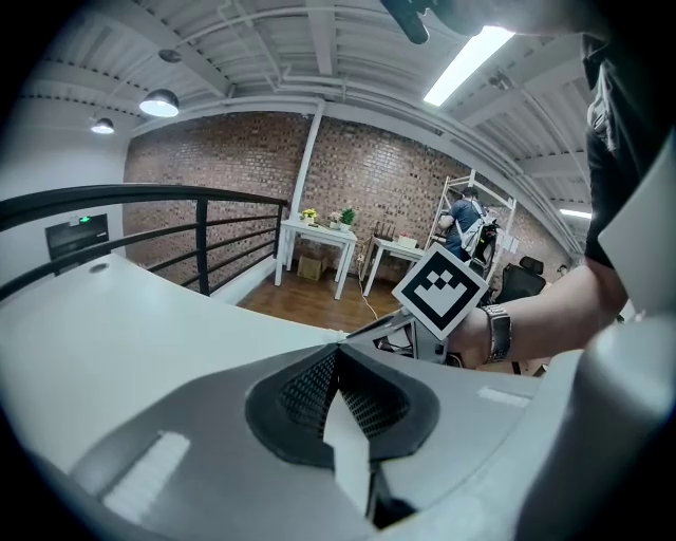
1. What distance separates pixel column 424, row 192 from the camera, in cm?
225.3 centimetres
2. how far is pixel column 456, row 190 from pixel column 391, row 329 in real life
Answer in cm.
299.7 centimetres
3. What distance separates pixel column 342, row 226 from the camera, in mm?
1851 millimetres
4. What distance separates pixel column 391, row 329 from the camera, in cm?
16.5 centimetres
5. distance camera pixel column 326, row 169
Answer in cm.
220.7 centimetres
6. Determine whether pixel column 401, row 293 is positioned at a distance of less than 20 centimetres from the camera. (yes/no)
Yes
